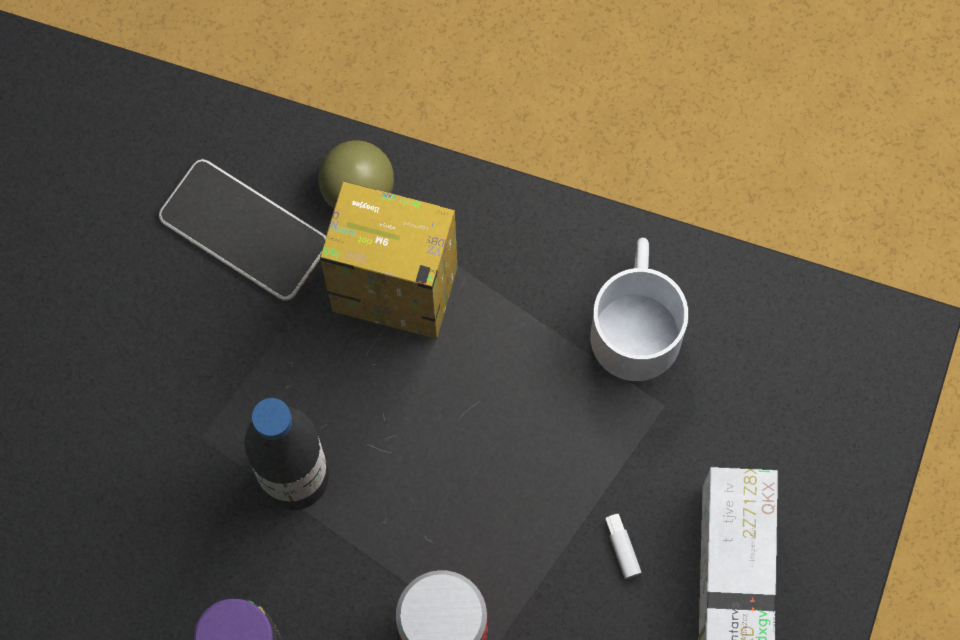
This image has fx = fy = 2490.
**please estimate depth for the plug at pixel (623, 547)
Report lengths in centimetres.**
213cm

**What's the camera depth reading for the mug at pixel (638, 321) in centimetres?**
219cm

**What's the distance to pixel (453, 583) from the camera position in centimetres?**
203cm

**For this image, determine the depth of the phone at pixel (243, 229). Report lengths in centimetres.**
221cm

